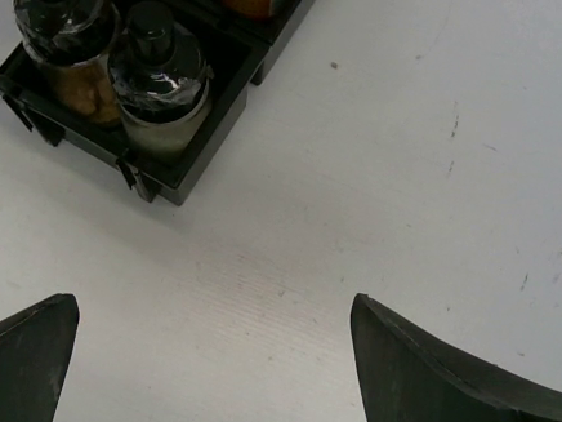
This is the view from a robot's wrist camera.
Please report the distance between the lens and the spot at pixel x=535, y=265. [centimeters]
Approximately 40.6 centimeters.

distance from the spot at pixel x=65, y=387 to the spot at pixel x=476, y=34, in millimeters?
Approximately 444 millimeters.

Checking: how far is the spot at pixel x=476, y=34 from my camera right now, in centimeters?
Approximately 46.6 centimeters.

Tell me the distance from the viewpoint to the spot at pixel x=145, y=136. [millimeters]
Approximately 323 millimeters.

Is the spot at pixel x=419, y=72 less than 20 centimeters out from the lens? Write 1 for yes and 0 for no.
0

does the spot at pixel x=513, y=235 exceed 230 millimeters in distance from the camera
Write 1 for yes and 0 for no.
1

